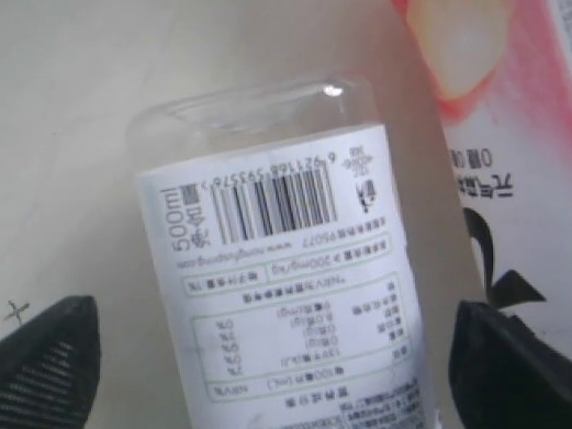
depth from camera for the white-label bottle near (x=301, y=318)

~12 cm

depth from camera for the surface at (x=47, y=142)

~17 cm

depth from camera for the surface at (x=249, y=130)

~17 cm

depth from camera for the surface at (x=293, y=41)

~17 cm

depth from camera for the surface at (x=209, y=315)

~12 cm

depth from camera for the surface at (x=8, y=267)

~18 cm

